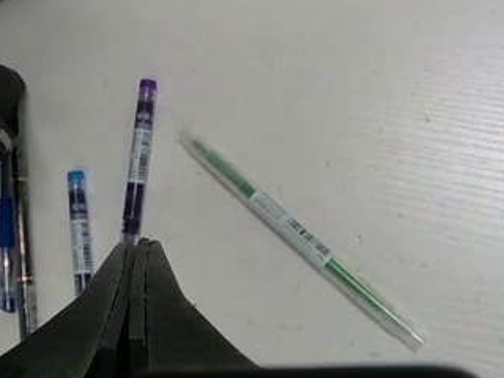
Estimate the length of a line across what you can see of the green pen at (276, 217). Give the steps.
Actual size: about 15.4 cm
Edges: (183, 133), (419, 346)
Size in the image = sqrt((419 - 183)^2 + (346 - 133)^2) = 318 px
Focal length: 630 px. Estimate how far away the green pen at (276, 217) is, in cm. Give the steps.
Depth = focal length * actual size / size in the image = 630 * 15.4 / 318 = 30.5 cm
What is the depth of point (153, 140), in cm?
34.0
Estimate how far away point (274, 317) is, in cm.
29.8
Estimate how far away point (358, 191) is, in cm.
29.6
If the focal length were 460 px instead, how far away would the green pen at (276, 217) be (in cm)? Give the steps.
Depth = focal length * actual size / size in the image = 460 * 15.4 / 318 = 22.3 cm
